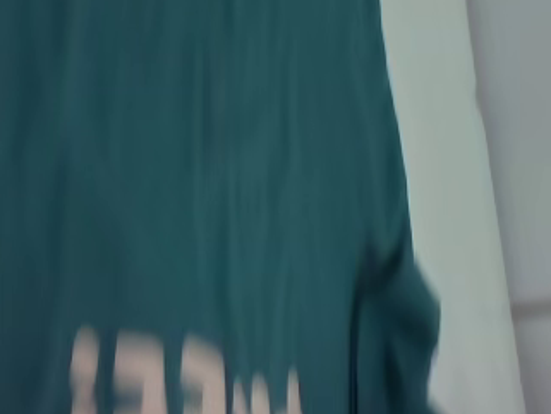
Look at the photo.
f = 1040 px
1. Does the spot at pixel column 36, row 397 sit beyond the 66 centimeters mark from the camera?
no
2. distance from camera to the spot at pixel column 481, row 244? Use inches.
33.6 inches
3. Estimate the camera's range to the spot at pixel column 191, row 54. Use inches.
16.3 inches
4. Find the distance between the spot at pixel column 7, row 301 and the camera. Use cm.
28.5 centimeters
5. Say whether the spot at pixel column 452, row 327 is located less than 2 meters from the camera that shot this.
yes
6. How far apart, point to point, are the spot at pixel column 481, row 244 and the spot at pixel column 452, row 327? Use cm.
15.1 centimeters
